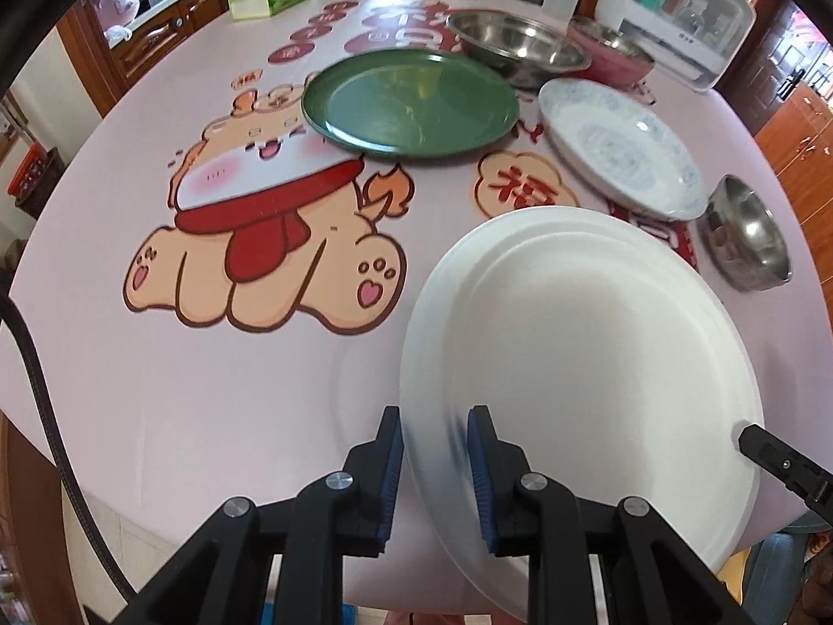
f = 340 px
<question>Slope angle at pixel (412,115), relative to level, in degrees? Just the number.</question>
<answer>1</answer>
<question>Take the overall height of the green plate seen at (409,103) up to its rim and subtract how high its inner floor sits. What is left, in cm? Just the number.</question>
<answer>1.3</answer>
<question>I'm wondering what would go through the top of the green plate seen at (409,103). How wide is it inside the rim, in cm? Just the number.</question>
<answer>15.9</answer>
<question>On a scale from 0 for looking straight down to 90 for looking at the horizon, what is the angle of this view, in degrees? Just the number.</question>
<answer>21</answer>
